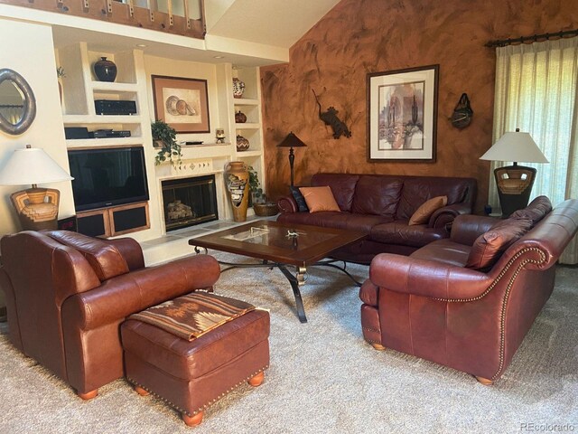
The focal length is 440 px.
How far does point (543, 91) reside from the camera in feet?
14.0

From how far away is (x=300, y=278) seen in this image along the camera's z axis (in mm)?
3209

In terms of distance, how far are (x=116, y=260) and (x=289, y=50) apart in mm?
4716

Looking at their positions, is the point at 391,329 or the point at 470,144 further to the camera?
the point at 470,144

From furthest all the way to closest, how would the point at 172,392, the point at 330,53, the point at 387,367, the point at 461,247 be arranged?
the point at 330,53 > the point at 461,247 > the point at 387,367 > the point at 172,392

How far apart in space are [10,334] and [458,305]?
110 inches

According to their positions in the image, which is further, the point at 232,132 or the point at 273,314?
the point at 232,132

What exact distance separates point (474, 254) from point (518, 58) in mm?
2954

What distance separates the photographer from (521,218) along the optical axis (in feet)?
9.00

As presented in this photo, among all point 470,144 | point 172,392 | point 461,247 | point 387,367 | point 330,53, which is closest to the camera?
point 172,392

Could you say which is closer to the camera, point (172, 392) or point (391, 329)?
point (172, 392)

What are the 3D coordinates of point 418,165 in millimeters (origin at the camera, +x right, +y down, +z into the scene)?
(1543, -608, 5266)

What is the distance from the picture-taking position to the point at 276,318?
3.30 meters

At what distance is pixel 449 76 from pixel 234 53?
2564 millimetres

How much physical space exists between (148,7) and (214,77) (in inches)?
68.6

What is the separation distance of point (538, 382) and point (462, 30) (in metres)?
3.74

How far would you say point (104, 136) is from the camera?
15.9 ft

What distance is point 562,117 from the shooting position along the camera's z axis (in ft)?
13.8

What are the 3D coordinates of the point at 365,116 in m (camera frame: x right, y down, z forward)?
(0.96, -1.27, 5.58)

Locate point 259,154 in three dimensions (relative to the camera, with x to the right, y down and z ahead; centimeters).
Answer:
(-45, -96, 673)

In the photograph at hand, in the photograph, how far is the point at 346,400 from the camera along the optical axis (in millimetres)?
2283

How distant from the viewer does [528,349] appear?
2729 mm

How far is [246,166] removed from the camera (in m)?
6.33
